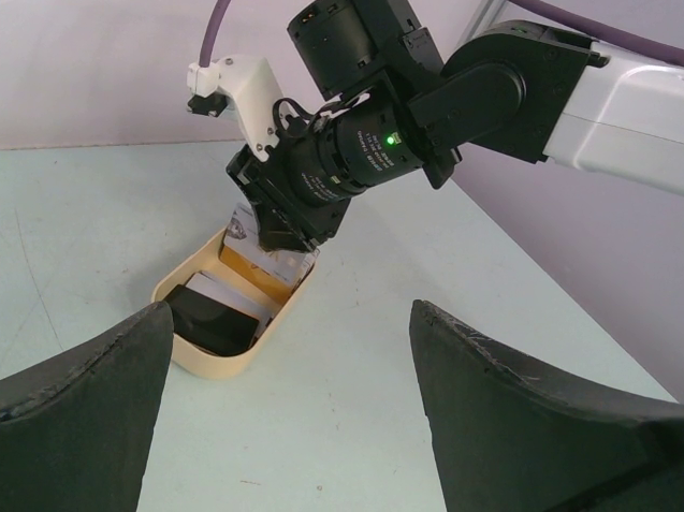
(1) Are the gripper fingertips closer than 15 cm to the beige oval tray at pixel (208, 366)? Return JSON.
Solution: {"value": false}
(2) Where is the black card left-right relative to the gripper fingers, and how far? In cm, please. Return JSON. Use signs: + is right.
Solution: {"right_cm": -6.8}
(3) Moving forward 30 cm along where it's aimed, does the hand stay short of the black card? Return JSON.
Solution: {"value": false}
